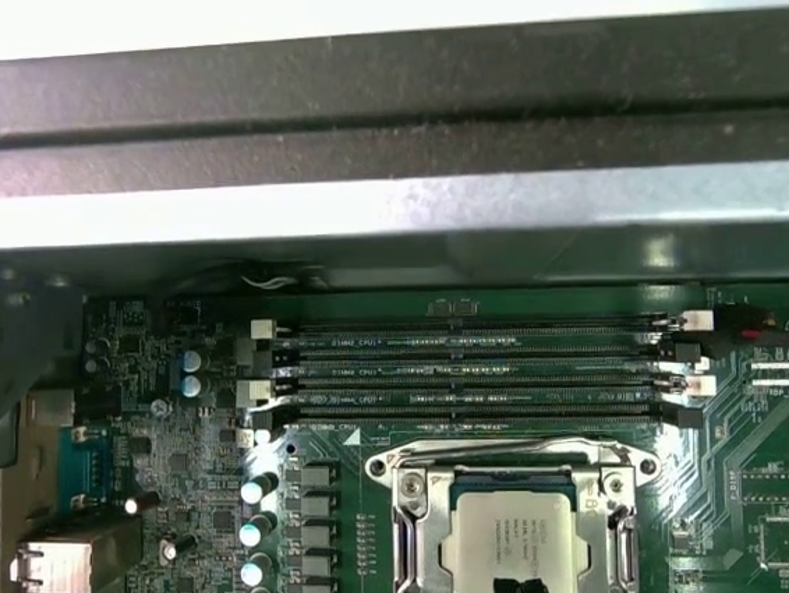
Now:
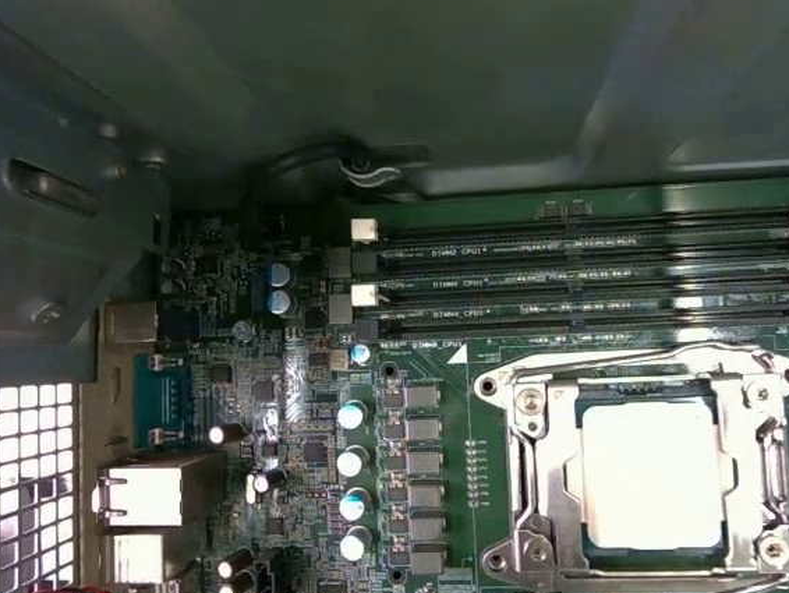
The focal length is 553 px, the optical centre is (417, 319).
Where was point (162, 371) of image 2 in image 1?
[85, 443]
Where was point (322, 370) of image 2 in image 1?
[231, 446]
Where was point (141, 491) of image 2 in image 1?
[55, 564]
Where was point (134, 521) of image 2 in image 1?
[49, 590]
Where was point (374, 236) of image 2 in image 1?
[271, 336]
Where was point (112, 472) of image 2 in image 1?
[30, 545]
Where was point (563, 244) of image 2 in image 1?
[450, 340]
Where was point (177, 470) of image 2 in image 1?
[88, 546]
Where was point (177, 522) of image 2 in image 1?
[87, 592]
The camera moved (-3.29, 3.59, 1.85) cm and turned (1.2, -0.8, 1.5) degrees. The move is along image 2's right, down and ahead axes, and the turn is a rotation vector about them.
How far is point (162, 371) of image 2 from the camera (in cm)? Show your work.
Match in image 1: (85, 443)
Lens distortion: small
Without the rotation = (85, 443) rotated by (-1.2, 0.8, -1.5) degrees = (97, 463)
Shift in y = 463 - 371 = 92 px
Pixels from centre = 463 - 319 = 144 px
Depth = (focal length * move down - pixels from centre * move ahead) / shift = (553 * 3.59 - 144 * 1.85) / 92 = (1985.27 - 266.4) / 92 = 1718.87 / 92 = 18.7 cm
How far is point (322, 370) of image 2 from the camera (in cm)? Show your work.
Match in image 1: (231, 446)
Lens distortion: small
Without the rotation = (231, 446) rotated by (-1.2, 0.8, -1.5) degrees = (242, 462)
Shift in y = 462 - 370 = 92 px
Pixels from centre = 462 - 319 = 143 px
Depth = (focal length * move down - pixels from centre * move ahead) / shift = (553 * 3.59 - 143 * 1.85) / 92 = (1985.27 - 264.55) / 92 = 1720.72 / 92 = 18.7 cm
